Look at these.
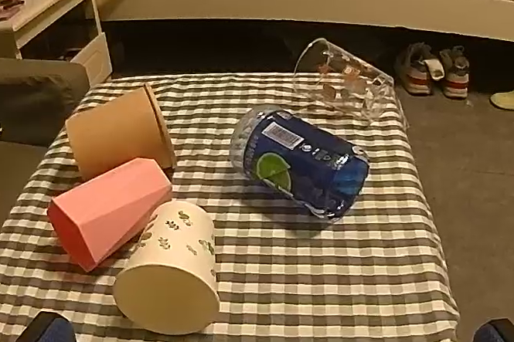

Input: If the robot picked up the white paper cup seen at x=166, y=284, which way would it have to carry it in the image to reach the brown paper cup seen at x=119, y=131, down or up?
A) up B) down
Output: A)
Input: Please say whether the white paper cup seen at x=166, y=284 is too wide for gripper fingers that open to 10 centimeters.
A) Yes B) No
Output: B)
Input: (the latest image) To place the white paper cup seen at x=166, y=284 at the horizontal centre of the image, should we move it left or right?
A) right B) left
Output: A)
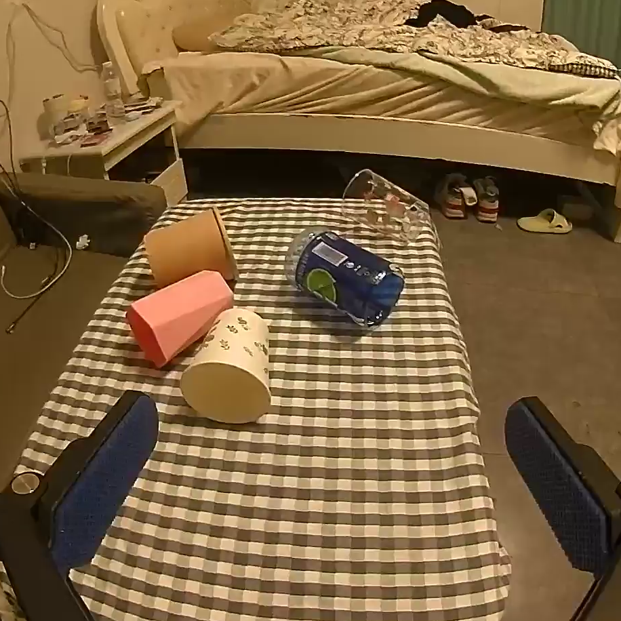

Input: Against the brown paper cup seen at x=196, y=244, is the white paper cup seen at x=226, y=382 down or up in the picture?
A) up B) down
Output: B)
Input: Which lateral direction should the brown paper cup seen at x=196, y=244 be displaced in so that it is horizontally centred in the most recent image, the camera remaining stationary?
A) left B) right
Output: B)
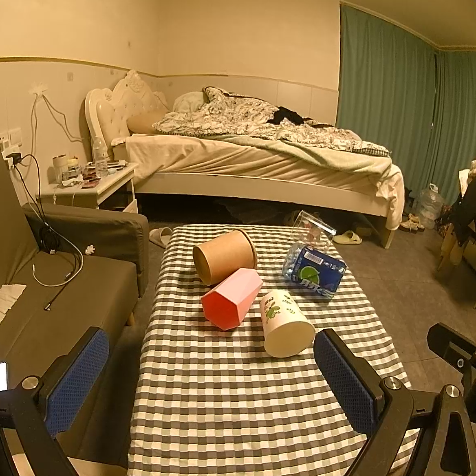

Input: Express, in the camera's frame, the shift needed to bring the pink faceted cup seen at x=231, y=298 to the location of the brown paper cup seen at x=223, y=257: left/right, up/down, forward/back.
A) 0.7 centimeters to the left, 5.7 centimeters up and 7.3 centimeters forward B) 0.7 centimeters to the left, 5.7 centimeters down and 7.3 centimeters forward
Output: A)
